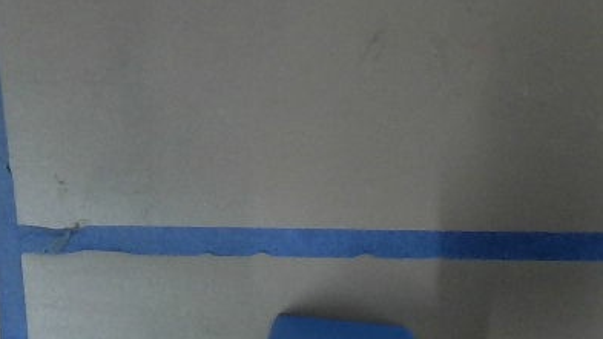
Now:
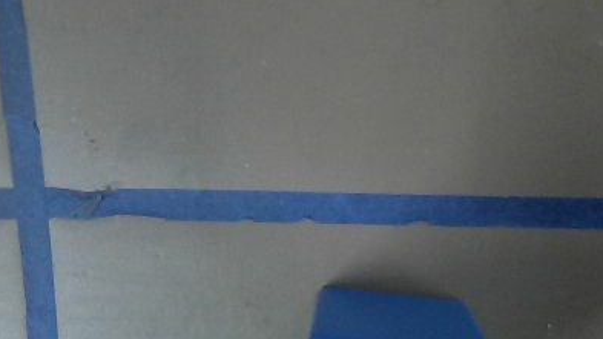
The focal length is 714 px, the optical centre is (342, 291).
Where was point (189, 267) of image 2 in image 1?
[153, 298]
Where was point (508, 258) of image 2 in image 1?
[447, 287]
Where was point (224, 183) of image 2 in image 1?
[185, 220]
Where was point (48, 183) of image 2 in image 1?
[20, 221]
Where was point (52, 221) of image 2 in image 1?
[25, 256]
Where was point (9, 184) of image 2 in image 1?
out of view
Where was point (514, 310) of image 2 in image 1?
[454, 335]
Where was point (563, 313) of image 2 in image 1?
[499, 337]
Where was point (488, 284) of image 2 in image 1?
[430, 311]
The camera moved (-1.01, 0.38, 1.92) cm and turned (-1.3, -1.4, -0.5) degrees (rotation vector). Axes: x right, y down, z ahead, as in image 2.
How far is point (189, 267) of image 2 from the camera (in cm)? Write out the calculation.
Match in image 1: (153, 298)
Lens distortion: small
Corrected for the turn = (153, 298) rotated by (1.3, 1.4, 0.5) degrees = (172, 280)
Parallax in x = 172 - 189 = -17 px
Pixels from centre = 172 - 342 = -170 px
Depth = (focal length × move right - pixels from centre × move ahead) / parallax = (714 × (-1.01) - (-170) × 1.92) / (-17) = (-721.14 - (-326.4)) / (-17) = -394.74 / (-17) = 23.2 cm
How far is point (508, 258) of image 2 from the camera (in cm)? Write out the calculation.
Match in image 1: (447, 287)
Lens distortion: small
Corrected for the turn = (447, 287) rotated by (1.3, 1.4, 0.5) degrees = (465, 272)
Parallax in x = 465 - 508 = -43 px
Pixels from centre = 465 - 342 = 123 px
Depth = (focal length × move right - pixels from centre × move ahead) / parallax = (714 × (-1.01) - 123 × 1.92) / (-43) = (-721.14 - 236.16) / (-43) = -957.3 / (-43) = 22.3 cm
